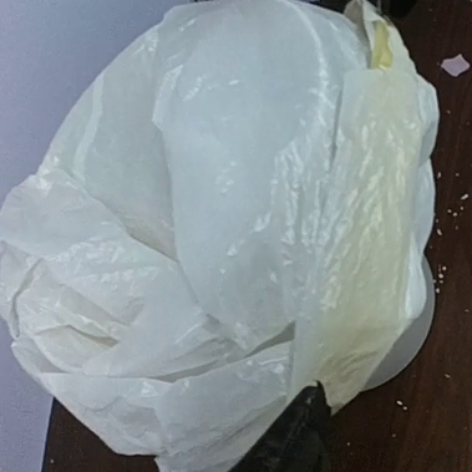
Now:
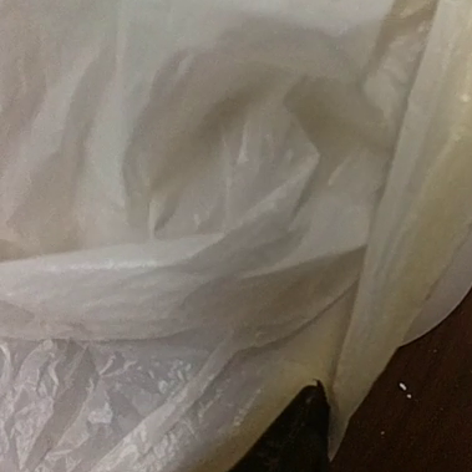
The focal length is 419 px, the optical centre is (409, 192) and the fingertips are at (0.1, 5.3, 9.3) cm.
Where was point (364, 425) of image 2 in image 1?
[380, 432]
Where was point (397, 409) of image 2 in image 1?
[400, 417]
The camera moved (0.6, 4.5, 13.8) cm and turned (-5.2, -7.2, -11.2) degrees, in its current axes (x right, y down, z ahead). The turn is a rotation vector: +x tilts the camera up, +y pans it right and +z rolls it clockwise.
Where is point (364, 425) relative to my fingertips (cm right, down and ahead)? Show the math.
In image 1: (380, 432)
Lens distortion: too large to triangulate
Estimated depth: about 23.0 cm
Right of the camera: about -2.8 cm
Down from the camera: about 14.3 cm
Offset = (right, down, depth) - fingertips = (-2.8, 14.3, 23.0) - (0.1, 5.3, 9.3) = (-2.9, 9.0, 13.7) cm
Between the fingers? no
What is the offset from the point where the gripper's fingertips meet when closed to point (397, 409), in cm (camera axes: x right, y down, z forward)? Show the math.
In image 1: (400, 417)
Lens distortion: too large to triangulate
Estimated depth: about 22.9 cm
Right of the camera: about -0.7 cm
Down from the camera: about 13.0 cm
Offset = (right, down, depth) - fingertips = (-0.7, 13.0, 22.9) - (0.1, 5.3, 9.3) = (-0.8, 7.7, 13.6) cm
Between the fingers? no
